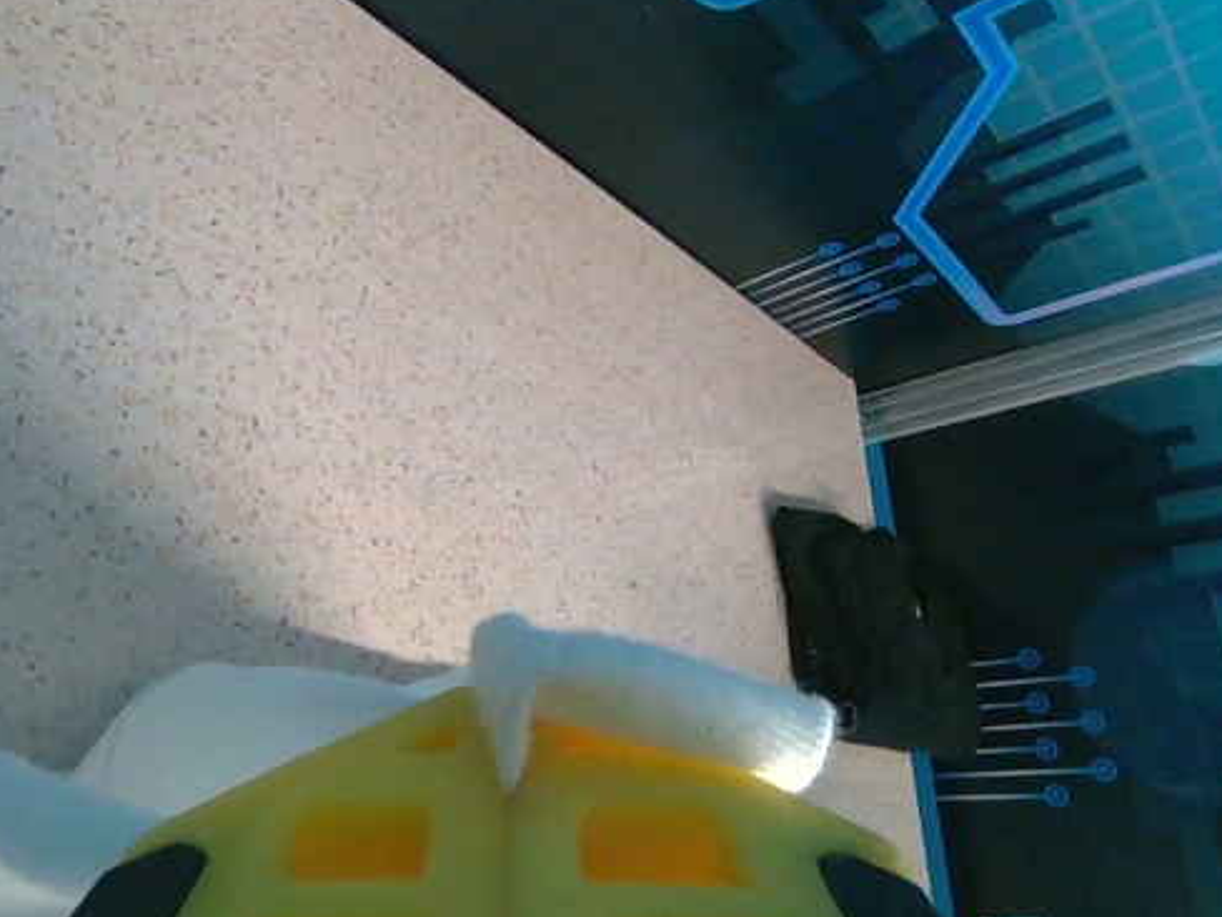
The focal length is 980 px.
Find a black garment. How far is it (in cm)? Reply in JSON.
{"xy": [877, 637], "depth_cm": 70.1}
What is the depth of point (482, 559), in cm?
49.5
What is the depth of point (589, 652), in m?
0.08
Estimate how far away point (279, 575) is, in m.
0.40
